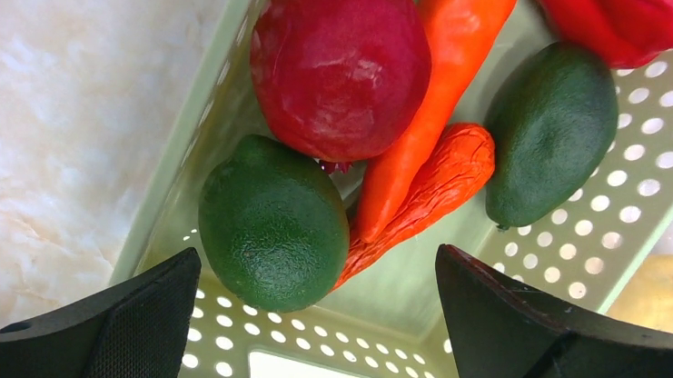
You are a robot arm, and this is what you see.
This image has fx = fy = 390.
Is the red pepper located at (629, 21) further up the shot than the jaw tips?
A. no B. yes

B. yes

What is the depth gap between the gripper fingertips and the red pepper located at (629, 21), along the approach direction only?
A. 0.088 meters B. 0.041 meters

A. 0.088 meters

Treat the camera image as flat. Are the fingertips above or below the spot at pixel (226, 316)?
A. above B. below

A. above

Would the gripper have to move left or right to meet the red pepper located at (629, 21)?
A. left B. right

B. right

